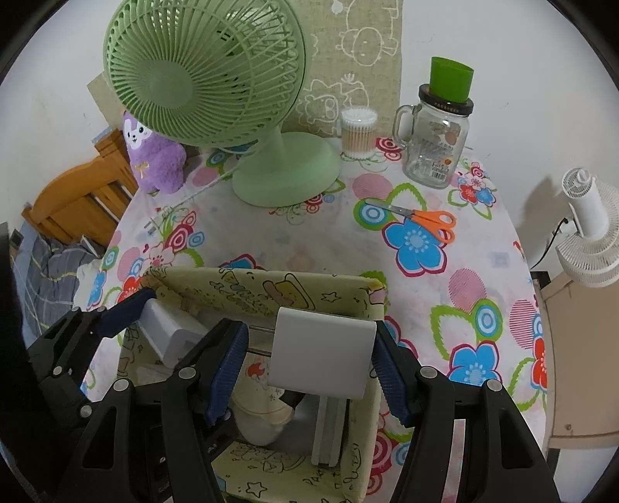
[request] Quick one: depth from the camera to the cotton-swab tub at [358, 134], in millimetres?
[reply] about 307 millimetres
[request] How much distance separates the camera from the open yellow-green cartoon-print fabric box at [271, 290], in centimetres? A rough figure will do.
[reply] about 17 centimetres
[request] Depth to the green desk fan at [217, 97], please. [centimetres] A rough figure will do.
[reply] about 14 centimetres
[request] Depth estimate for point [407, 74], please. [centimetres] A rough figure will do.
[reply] about 27 centimetres
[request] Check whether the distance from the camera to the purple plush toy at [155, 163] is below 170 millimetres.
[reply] no
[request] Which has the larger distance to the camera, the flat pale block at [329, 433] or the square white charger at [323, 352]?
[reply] the flat pale block
